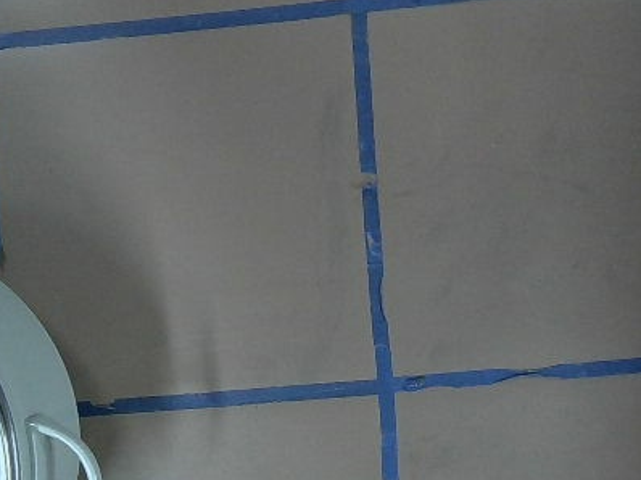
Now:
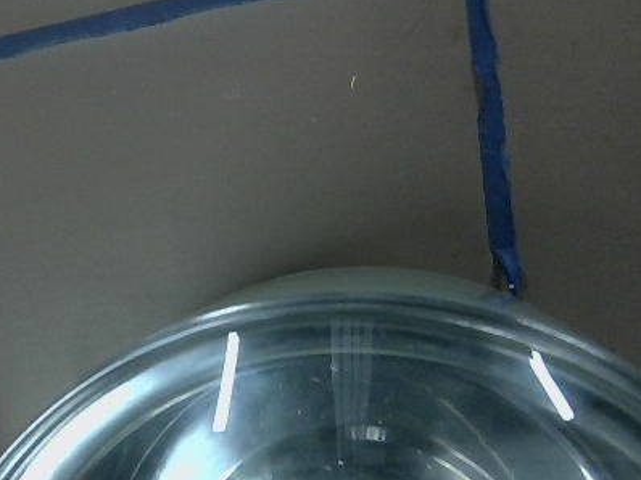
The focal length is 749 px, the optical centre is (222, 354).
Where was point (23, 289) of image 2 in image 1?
out of view
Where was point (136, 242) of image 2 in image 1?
out of view
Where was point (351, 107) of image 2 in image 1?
out of view
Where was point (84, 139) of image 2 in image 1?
out of view
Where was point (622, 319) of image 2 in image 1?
[60, 281]
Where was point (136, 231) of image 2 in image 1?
out of view
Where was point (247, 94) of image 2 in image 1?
out of view
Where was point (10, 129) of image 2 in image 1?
out of view
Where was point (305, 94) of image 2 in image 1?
out of view
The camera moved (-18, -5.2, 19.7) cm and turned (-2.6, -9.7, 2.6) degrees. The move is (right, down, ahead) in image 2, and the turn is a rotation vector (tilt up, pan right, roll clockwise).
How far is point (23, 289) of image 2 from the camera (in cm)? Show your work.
In image 1: out of view, so can't triangulate
Estimated depth ≈ 34.2 cm
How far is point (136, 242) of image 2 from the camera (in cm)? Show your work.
In image 1: out of view, so can't triangulate
Estimated depth ≈ 32.9 cm
